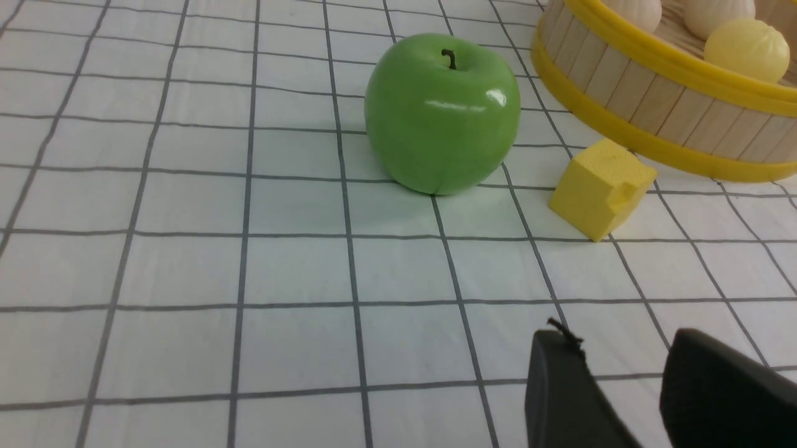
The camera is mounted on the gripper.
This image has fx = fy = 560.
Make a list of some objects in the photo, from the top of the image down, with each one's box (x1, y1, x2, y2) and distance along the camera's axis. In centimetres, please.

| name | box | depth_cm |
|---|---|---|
| yellow round basket | [532, 0, 797, 182] | 35.0 |
| yellow ball | [704, 18, 790, 83] | 37.9 |
| green apple | [365, 34, 520, 195] | 26.3 |
| yellow block | [549, 139, 656, 242] | 29.1 |

